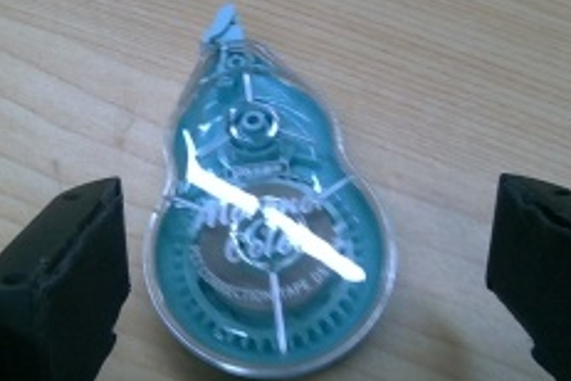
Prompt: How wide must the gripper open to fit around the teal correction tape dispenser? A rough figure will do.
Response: 2 inches.

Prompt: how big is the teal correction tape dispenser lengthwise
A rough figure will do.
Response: 3 inches.

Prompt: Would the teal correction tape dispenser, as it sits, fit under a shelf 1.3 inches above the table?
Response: Yes.

